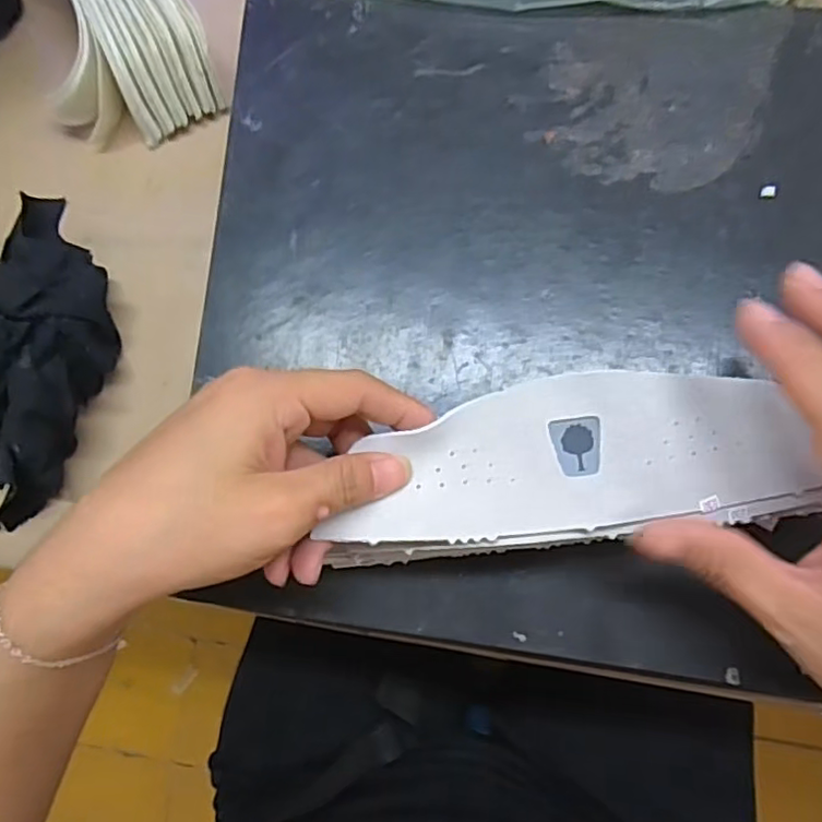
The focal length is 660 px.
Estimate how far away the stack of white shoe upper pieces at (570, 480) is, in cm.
25.0
